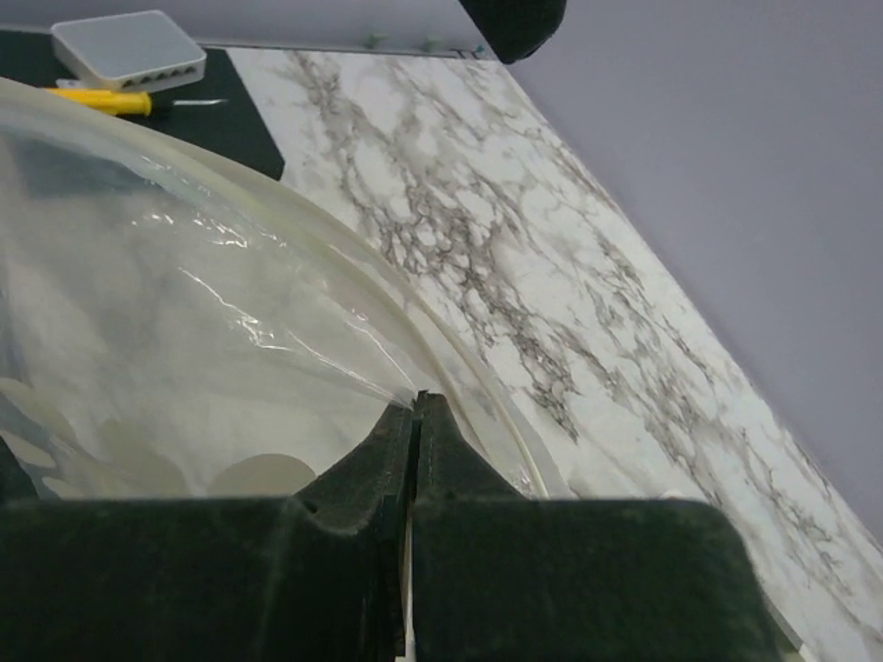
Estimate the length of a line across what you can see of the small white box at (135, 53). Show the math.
True span ≈ 11.1 cm
Endpoints: (62, 63), (198, 45)
Apparent span = √((198 − 62)² + (63 − 45)²) = 137 px
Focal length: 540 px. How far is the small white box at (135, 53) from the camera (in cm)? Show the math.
Depth = focal length × true span ÷ apparent span = 540 × 11.1 ÷ 137 = 43.8 cm
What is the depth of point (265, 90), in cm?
57.7
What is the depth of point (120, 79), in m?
0.44
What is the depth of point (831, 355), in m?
0.63
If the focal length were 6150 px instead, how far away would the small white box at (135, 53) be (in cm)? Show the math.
Depth = focal length × true span ÷ apparent span = 6150 × 11.1 ÷ 137 = 498.3 cm
